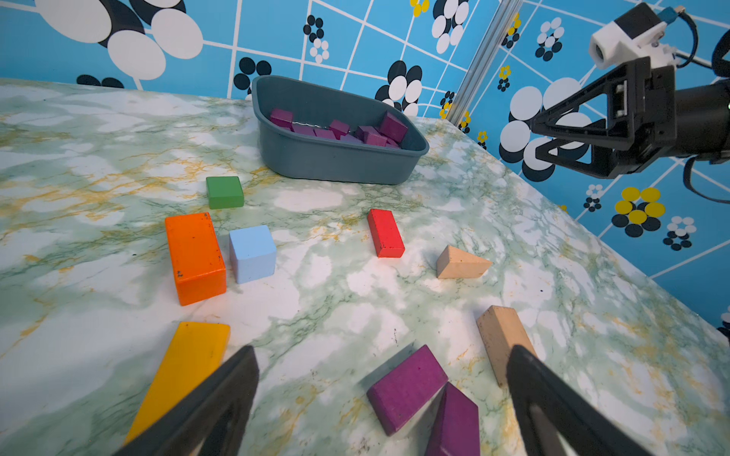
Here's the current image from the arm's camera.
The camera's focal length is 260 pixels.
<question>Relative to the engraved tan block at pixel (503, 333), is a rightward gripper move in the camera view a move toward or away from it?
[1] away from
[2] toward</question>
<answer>2</answer>
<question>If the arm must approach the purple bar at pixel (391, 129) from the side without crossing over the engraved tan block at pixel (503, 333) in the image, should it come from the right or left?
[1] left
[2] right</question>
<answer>1</answer>
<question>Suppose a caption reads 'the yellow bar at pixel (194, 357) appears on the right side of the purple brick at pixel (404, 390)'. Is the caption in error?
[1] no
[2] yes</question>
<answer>2</answer>
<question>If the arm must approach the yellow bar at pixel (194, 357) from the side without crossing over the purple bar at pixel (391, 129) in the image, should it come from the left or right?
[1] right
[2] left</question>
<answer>2</answer>
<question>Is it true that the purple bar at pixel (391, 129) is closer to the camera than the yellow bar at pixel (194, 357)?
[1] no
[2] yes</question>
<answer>1</answer>
